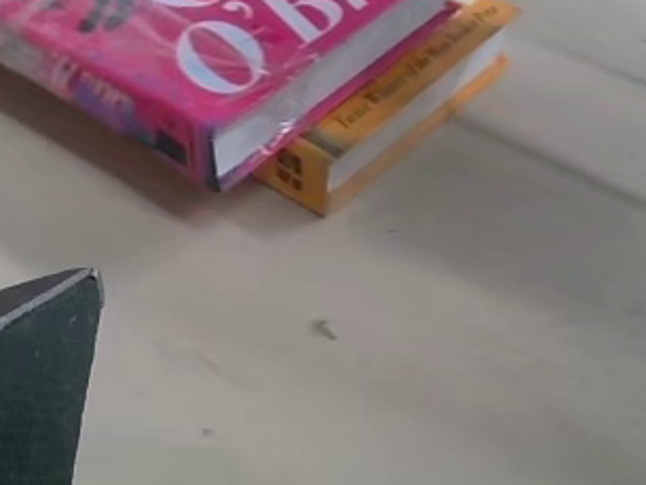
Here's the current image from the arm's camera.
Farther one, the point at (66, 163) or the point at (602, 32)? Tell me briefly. That's the point at (602, 32).
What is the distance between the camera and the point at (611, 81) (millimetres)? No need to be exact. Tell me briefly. 405 mm, roughly.
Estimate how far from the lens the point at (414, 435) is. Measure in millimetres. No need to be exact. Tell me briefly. It's roughly 234 mm from the lens.
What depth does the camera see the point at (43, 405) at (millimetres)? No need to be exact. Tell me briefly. 81 mm, roughly.
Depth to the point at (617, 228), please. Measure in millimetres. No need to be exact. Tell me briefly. Close to 322 mm.
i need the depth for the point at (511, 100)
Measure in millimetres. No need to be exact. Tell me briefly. Roughly 380 mm from the viewpoint.
